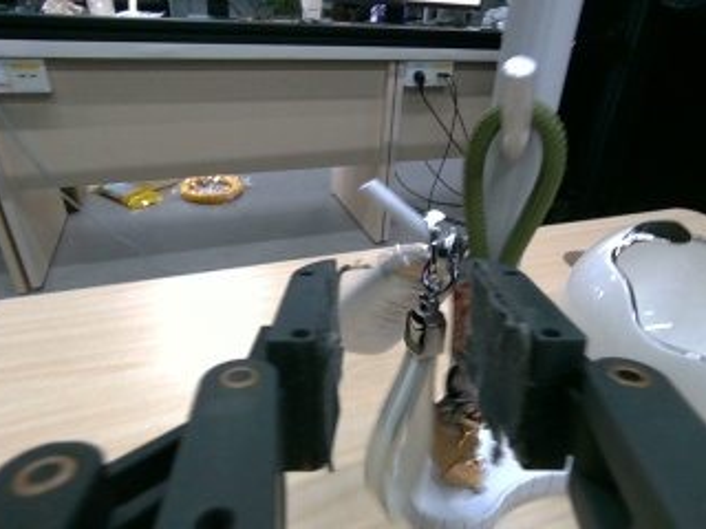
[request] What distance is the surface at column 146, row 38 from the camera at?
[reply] 119.7 cm
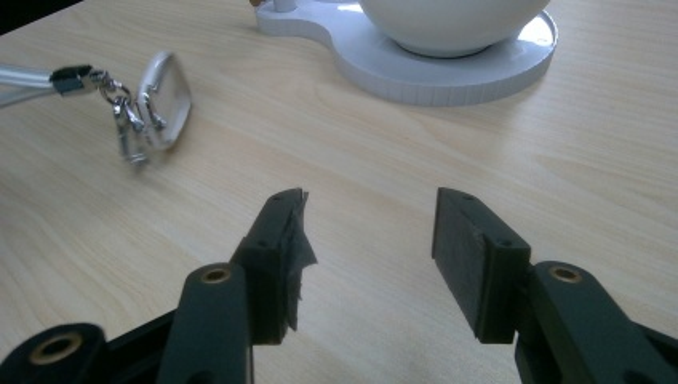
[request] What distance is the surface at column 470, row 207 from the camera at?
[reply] 8.7 cm
